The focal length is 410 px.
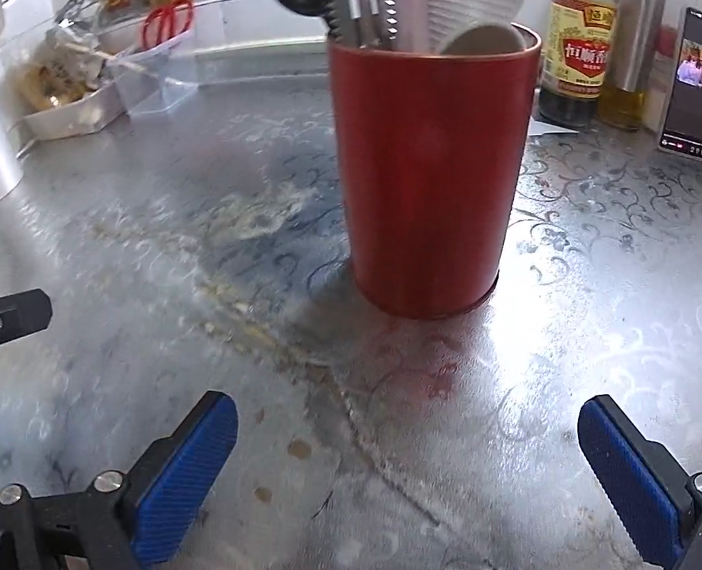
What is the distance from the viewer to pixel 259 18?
463 mm

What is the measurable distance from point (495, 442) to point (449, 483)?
28 mm

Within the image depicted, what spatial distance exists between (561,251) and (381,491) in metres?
0.177

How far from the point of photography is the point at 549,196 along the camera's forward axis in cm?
26.6

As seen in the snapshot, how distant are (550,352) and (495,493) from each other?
0.078 metres

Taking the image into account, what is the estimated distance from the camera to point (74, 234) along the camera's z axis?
0.944 feet

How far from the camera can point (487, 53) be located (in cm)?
12.0

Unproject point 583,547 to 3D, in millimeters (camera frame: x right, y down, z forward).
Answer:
(89, 108, 121)

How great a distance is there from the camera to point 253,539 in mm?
144

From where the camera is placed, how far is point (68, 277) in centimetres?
25.4

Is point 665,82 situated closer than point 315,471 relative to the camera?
No

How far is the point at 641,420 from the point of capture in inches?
5.99

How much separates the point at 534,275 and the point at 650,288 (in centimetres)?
7.8

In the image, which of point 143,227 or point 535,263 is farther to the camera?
point 143,227

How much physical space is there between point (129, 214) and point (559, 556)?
13.82 inches

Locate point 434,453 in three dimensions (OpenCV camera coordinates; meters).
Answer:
(0.034, 0.072, 0.162)

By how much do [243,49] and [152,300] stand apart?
0.402 m

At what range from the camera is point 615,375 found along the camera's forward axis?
171mm

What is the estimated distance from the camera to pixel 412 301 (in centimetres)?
20.2

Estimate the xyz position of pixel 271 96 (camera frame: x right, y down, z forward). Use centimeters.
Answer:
(-9.1, -20.1, 40.6)

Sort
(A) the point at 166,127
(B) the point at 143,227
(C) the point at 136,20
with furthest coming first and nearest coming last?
1. (C) the point at 136,20
2. (A) the point at 166,127
3. (B) the point at 143,227

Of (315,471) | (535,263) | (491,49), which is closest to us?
(491,49)
